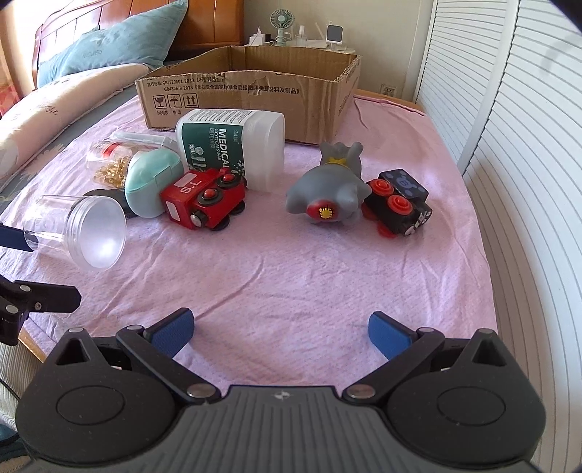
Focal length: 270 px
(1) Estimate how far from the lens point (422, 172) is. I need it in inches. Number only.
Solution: 10.1
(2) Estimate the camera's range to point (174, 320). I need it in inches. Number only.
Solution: 4.4
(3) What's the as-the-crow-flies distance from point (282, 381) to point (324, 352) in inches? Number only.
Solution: 1.1
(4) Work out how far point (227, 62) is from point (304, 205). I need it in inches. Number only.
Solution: 16.9
